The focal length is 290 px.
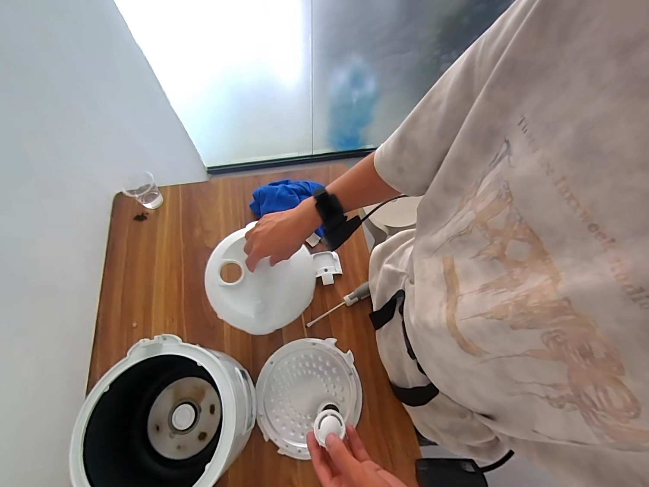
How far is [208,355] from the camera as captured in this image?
41.9 centimetres

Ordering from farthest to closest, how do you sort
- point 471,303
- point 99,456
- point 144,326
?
point 144,326 > point 99,456 > point 471,303

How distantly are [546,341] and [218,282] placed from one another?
0.466 metres

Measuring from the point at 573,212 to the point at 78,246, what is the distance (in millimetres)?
861

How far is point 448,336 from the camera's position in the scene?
293 millimetres

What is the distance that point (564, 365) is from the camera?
8.66 inches

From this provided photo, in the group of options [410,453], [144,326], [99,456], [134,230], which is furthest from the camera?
[134,230]

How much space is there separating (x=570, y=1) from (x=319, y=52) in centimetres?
110.8

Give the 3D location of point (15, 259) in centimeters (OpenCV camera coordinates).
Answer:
(-61.2, 3.2, 56.7)

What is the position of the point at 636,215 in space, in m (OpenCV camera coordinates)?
(0.178, -0.016, 0.164)

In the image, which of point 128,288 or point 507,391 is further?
point 128,288

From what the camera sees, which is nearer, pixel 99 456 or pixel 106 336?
pixel 99 456

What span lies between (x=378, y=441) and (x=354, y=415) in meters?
0.059

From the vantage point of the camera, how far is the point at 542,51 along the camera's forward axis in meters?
0.200

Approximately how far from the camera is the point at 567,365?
0.716 ft

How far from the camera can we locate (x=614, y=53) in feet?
0.547

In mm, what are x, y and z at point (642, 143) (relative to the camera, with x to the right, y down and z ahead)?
(178, -56, 160)

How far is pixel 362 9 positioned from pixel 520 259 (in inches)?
45.11

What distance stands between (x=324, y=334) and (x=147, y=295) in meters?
0.402

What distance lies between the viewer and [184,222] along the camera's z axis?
0.702 meters

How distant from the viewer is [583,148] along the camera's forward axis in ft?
0.602

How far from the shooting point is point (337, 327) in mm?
604

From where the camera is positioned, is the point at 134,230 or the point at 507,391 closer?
the point at 507,391
